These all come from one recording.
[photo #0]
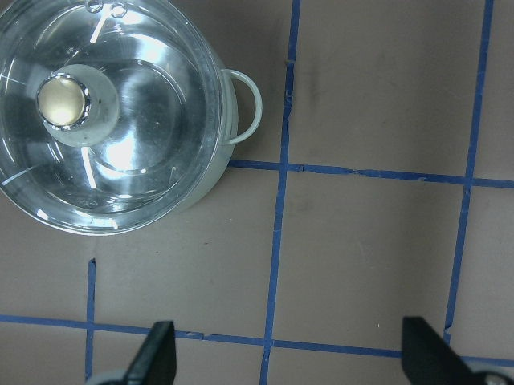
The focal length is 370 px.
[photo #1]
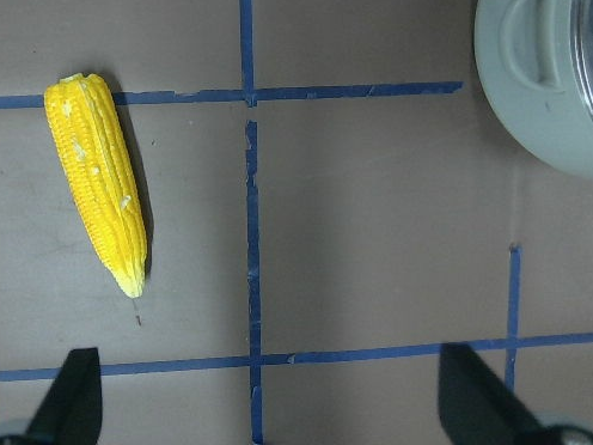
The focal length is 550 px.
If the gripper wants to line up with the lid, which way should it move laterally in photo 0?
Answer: Left.
